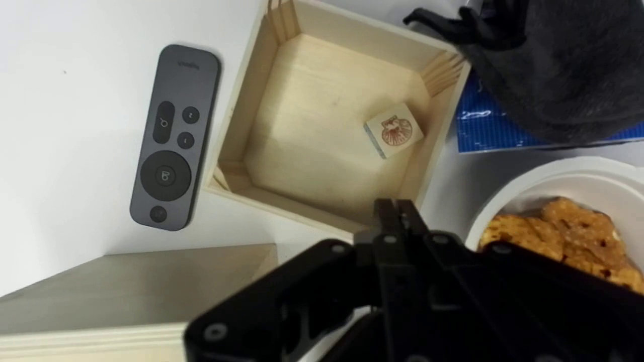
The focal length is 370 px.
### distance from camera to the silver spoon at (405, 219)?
147 millimetres

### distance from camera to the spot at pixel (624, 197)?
239 millimetres

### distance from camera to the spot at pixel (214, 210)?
288 millimetres

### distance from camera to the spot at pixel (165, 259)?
260 millimetres

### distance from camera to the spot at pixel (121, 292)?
195 millimetres

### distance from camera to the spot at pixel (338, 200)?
284 millimetres

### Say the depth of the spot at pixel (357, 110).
280 millimetres

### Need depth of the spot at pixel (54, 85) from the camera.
287 millimetres

